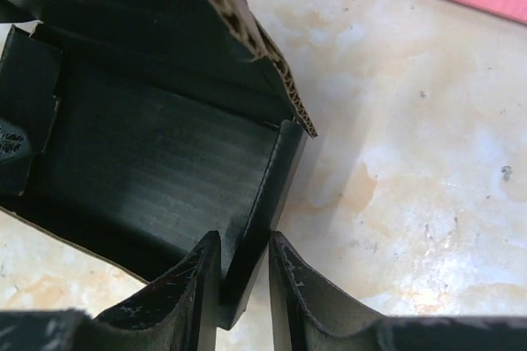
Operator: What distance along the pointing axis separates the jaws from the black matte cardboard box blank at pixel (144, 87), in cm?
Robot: I'd say 6.8cm.
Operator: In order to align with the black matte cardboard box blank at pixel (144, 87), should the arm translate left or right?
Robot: For the black matte cardboard box blank at pixel (144, 87), it's left.
